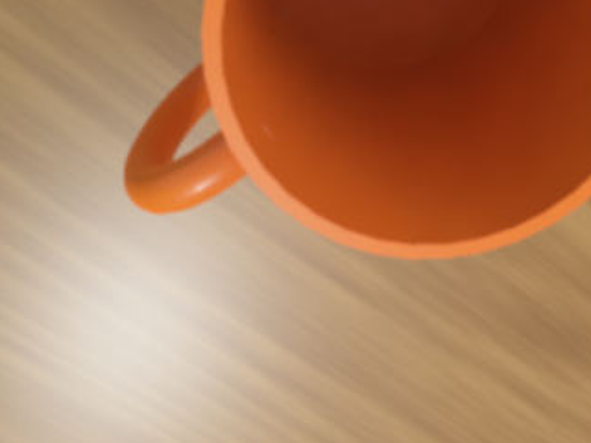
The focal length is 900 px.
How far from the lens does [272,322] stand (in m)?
0.30

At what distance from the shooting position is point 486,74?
0.23 metres

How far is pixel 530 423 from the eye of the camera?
0.32 m

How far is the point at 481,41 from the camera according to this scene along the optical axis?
24.2cm

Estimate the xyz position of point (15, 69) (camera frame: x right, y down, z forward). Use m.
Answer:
(-0.078, -0.042, 0.260)

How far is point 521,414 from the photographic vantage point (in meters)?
0.32

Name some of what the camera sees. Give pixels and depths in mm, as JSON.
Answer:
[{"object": "mug", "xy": [423, 37], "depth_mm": 251}]

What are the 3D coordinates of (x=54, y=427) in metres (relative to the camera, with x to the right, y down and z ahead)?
(-0.085, 0.073, 0.321)

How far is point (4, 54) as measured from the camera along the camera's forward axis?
0.846 ft

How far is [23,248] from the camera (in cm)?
28.7

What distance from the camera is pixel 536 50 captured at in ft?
0.69
